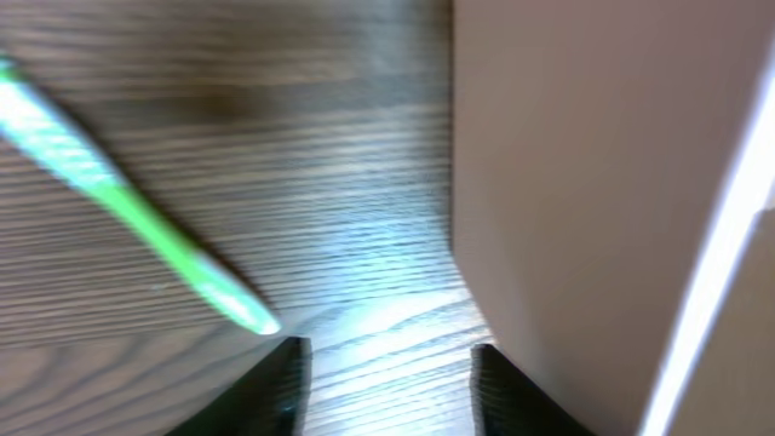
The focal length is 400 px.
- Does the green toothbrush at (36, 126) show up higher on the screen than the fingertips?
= yes
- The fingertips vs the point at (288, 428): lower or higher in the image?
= higher
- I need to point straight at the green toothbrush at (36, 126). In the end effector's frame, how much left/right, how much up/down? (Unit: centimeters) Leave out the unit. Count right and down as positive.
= (-9.8, -4.8)
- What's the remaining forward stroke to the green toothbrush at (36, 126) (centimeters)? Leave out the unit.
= 3.8
